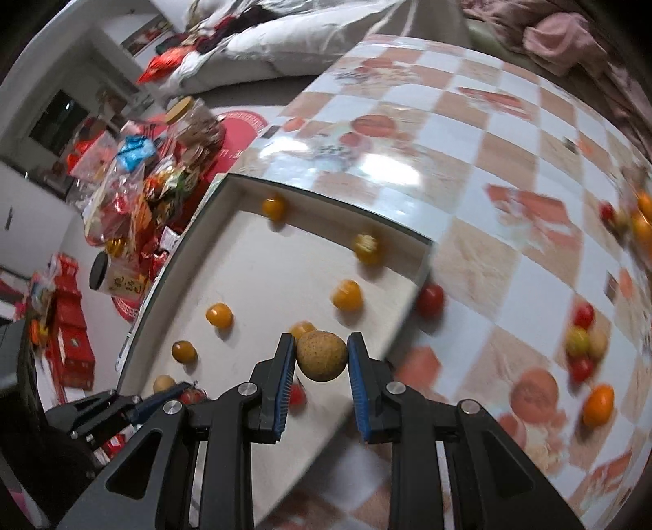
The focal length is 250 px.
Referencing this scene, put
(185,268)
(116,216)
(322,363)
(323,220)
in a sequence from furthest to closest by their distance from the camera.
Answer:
(116,216)
(185,268)
(323,220)
(322,363)

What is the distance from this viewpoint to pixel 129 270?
507 millimetres

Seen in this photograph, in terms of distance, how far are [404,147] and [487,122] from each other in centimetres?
11.6

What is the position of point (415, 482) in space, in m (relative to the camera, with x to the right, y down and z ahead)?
(0.021, 0.046, 0.039)

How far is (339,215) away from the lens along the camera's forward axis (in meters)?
0.20

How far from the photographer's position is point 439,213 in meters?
0.19

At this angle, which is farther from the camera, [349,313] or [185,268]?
[185,268]

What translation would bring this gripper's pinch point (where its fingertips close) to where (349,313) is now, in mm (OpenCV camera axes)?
(21, -11, 55)

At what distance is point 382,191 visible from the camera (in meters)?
0.21

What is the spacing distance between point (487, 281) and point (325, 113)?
0.26m

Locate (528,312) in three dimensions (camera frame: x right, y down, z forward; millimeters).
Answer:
(159, 26, 141)

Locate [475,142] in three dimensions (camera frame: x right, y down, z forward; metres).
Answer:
(0.159, -0.139, 0.193)

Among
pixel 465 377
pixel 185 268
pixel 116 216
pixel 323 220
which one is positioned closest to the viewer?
pixel 465 377

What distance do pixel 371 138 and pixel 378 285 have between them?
0.16 meters

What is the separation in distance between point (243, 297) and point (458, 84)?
378mm

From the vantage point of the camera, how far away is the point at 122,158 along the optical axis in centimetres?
53.4

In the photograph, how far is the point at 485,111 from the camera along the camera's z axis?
0.653 ft

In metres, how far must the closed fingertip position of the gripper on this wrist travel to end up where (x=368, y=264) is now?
0.08

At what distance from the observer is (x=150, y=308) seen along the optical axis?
0.21m

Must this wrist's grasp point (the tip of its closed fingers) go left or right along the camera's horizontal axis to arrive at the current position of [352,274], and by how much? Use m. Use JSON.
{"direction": "right", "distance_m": 0.024}

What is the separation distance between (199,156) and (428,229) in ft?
2.12

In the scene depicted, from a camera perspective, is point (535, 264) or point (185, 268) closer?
point (535, 264)

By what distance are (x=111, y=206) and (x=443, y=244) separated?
78.1cm

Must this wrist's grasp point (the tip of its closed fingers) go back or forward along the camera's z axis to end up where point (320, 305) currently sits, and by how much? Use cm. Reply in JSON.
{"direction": "forward", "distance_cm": 6.4}

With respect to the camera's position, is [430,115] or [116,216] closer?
[430,115]

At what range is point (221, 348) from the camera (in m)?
0.21

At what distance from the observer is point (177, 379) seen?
212mm
